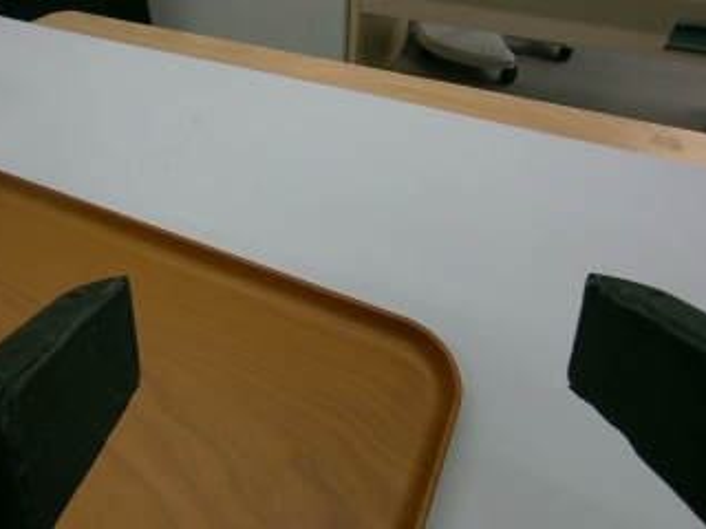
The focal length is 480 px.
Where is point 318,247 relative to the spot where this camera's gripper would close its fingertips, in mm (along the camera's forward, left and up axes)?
(157, 18, 16)

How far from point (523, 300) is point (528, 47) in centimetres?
191.4

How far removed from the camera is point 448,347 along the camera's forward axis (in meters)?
0.228

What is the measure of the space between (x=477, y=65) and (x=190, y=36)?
52.96 inches

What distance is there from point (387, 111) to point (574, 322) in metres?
0.222

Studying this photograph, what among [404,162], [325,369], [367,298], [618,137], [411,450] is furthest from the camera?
[618,137]

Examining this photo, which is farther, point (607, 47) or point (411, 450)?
point (607, 47)

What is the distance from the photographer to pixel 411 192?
12.22 inches

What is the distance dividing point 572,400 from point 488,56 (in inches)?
64.31

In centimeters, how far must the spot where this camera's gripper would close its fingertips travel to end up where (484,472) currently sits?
11.7

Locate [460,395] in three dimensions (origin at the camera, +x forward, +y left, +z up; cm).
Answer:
(19.6, -4.2, -5.2)

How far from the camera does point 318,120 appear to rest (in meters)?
0.369

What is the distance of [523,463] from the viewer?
0.628ft

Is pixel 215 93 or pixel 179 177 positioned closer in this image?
pixel 179 177

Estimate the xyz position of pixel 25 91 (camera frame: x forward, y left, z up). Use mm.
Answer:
(385, 281, 149)

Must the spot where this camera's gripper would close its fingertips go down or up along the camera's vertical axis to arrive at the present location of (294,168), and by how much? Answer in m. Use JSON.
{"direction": "up", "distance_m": 0.071}

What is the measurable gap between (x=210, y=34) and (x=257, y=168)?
4.674 ft

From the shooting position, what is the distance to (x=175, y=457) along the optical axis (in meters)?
0.180

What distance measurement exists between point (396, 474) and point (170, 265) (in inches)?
6.08

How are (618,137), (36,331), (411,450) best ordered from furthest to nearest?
(618,137), (411,450), (36,331)

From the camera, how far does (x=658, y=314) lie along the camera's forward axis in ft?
0.259

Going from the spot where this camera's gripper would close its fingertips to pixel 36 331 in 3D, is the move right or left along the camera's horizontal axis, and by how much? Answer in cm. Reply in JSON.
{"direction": "left", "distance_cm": 4.5}

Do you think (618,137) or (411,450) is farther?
(618,137)

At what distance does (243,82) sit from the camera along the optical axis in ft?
1.345

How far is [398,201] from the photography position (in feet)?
0.996

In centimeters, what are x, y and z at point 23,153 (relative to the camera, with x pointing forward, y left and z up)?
(32.1, 23.5, 8.0)

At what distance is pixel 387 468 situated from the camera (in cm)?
18.4
